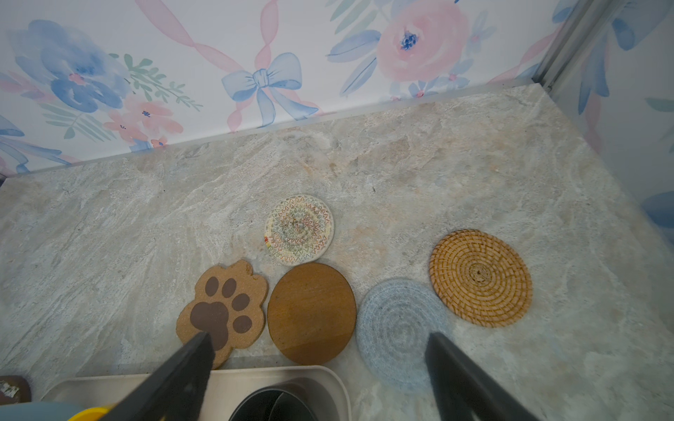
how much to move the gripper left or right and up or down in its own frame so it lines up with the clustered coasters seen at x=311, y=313 Left by 0.6 centimeters, down by 14.6 centimeters.
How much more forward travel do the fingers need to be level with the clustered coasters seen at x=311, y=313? Approximately 14.1 centimeters.
